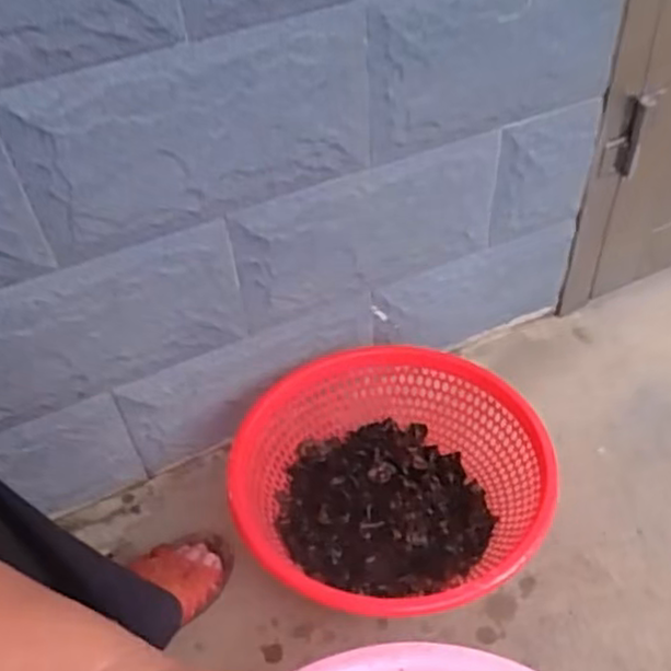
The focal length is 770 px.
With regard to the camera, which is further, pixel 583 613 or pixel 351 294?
pixel 351 294

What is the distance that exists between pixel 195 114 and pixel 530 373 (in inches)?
19.52

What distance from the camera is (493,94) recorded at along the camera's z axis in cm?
71.7

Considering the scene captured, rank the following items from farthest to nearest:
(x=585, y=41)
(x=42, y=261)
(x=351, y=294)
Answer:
(x=351, y=294), (x=585, y=41), (x=42, y=261)

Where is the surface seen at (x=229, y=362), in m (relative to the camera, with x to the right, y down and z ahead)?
(-0.101, 0.034, 0.773)

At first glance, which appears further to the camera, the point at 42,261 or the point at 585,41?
the point at 585,41

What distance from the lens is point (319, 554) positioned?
70.2cm

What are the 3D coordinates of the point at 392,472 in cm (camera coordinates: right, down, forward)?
(5.7, 13.8, 74.0)

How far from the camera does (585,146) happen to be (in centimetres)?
79.6

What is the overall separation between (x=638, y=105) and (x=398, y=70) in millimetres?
289

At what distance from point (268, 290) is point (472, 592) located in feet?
1.089

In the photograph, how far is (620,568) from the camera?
2.349 ft

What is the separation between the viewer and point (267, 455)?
30.18 inches

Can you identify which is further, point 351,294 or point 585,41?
point 351,294

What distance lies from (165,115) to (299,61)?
4.25 inches

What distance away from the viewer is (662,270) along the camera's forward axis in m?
1.009

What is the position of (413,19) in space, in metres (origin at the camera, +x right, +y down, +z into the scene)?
(0.063, -0.232, 0.643)

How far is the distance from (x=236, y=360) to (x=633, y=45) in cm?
46.8

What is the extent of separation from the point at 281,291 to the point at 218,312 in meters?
0.064

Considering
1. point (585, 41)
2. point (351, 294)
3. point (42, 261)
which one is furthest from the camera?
point (351, 294)

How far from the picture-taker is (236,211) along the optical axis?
2.208 ft

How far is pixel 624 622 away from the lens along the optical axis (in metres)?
0.675

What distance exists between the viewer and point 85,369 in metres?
0.700
